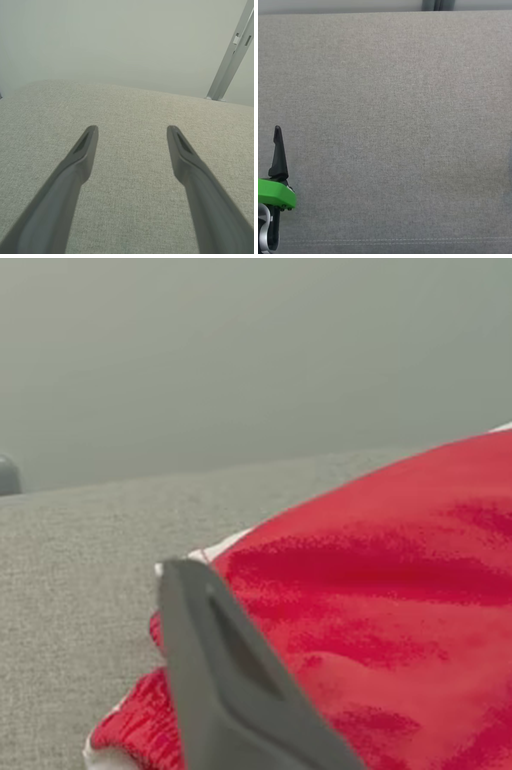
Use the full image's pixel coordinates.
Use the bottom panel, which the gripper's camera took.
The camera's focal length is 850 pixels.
> Is the spot at pixel column 280, row 507 less than 8 inches away from where the picture was taken? (yes/no)
No
> Give me the range from the camera to the spot at pixel column 254, row 436. In inches, please. A rough figure will do.
30 inches
> Need depth of the spot at pixel column 481, row 579 from the camera. In inches, please. A rough figure will do.
10 inches
> I need to know: is the spot at pixel column 435, row 470 over 20 inches from the camera? (yes/no)
No
> I need the depth offset of the spot at pixel column 52, row 503 relative to the spot at pixel column 230, row 710, please. In inches, please. A rough figure will do.
13 inches
> In three-dimensional space, how far apart are the spot at pixel column 481, row 579 and the spot at pixel column 254, row 436 in inches? A rough figure will do.
20 inches
> How far is the spot at pixel column 404, row 751 from where the picture was taken in inches? A rough figure will do.
8 inches
